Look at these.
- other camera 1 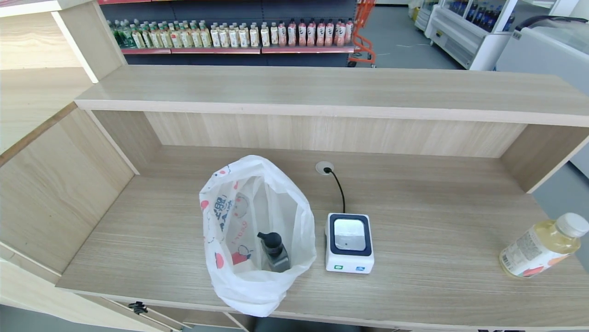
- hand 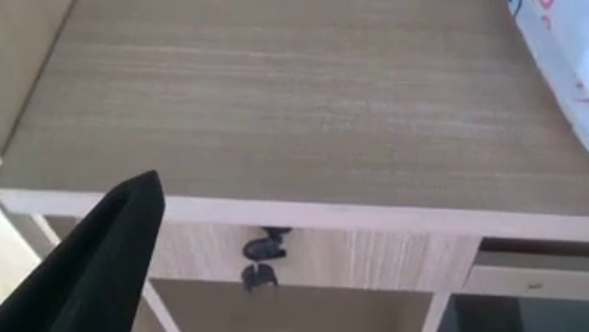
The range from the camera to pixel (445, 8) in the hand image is 479 mm.
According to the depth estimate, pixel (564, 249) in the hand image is 438 mm from the camera.
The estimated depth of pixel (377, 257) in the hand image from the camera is 448 mm.
